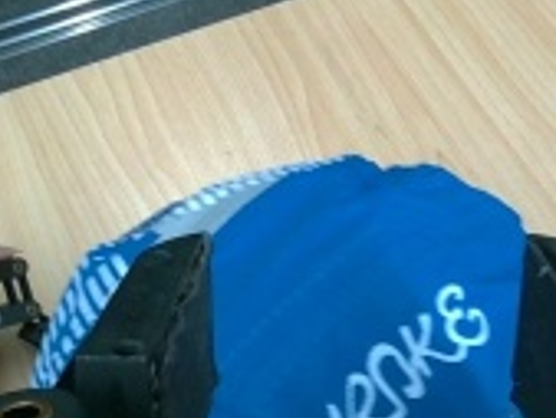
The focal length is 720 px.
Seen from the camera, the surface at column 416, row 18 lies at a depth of 525 millimeters.
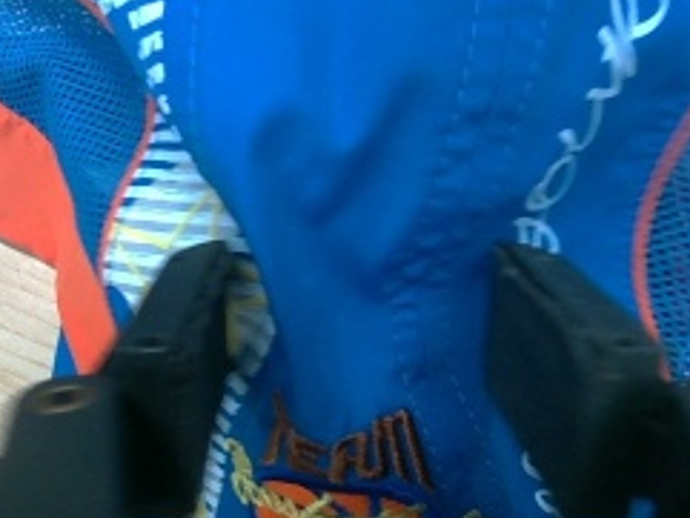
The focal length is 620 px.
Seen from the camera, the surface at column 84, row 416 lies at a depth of 63 millimeters.
